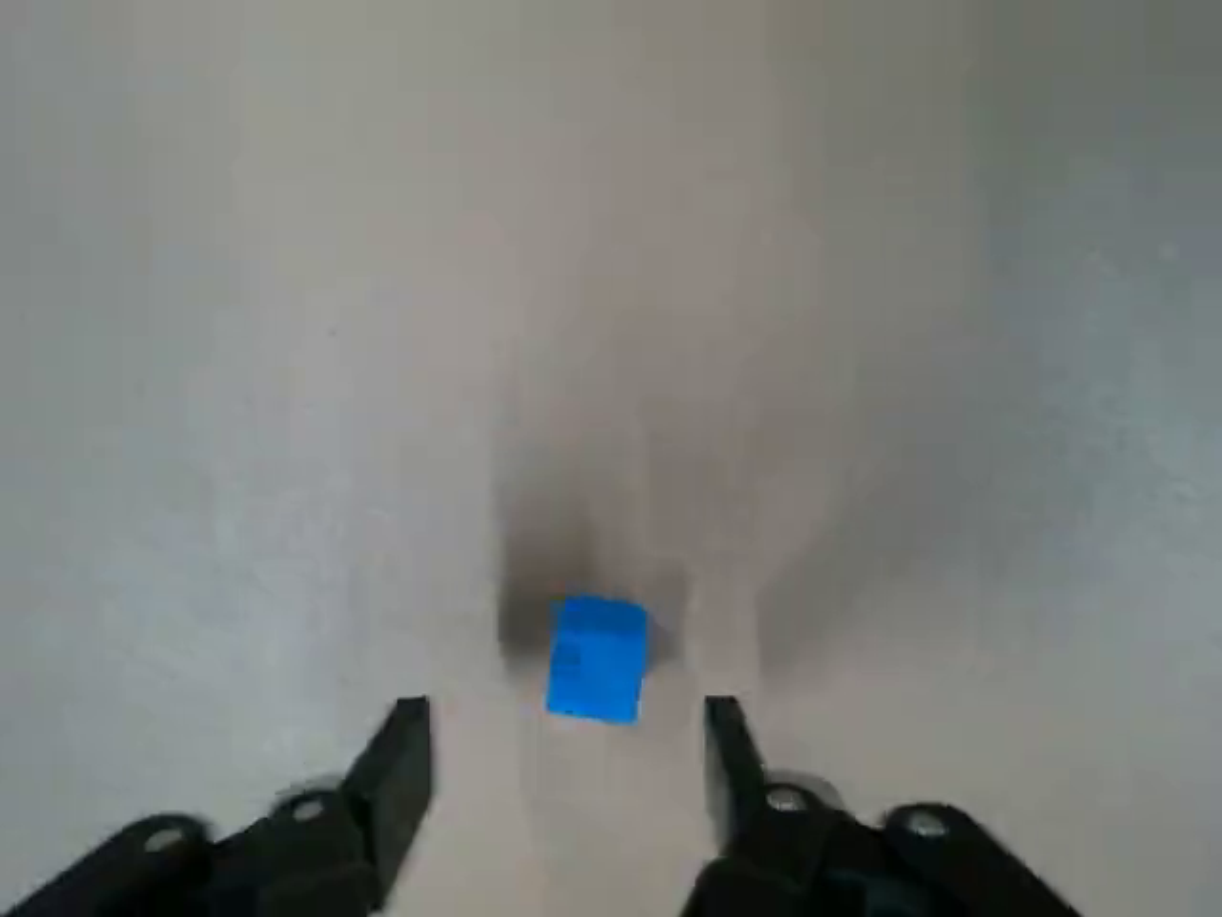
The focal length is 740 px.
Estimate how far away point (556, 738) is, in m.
0.181
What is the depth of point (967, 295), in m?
0.159
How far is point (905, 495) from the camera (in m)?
0.168
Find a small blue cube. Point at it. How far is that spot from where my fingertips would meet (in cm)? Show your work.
Where the fingertips would meet: at (573, 720), depth ≈ 15.6 cm
Small blue cube: at (600, 639), depth ≈ 15.3 cm
Forward = object depth - fingertip depth = 15.3 - 15.6 = -0.3 cm
Right of the fingertips ≈ 0.6 cm
Down from the fingertips ≈ -1.8 cm
Straight-line distance = √(forward² + right² + down²) = √((-0.3)² + 0.6² + (-1.8)²) = 1.9 cm
